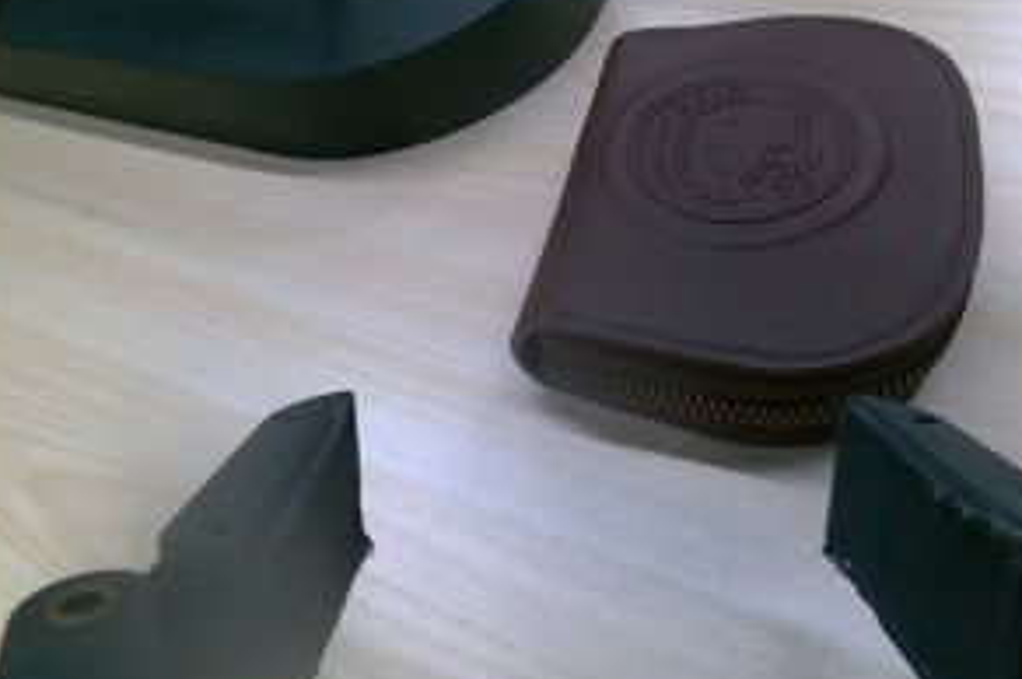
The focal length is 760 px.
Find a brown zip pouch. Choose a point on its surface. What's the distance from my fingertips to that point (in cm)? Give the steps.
Where the fingertips would meet: pixel (587, 439), depth ~ 11.2 cm
Brown zip pouch: pixel (754, 285), depth ~ 14.4 cm
Ahead = object depth - fingertip depth = 14.4 - 11.2 = 3.2 cm
Right of the fingertips ~ 3.4 cm
Down from the fingertips ~ -2.7 cm
Distance = sqrt(ahead**2 + right**2 + down**2) = sqrt(3.2**2 + 3.4**2 + (-2.7)**2) = 5.4 cm
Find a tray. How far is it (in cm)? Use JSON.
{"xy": [246, 40], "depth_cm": 27.5}
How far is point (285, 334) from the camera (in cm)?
19.8
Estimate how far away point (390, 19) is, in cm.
26.1
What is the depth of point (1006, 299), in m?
0.163
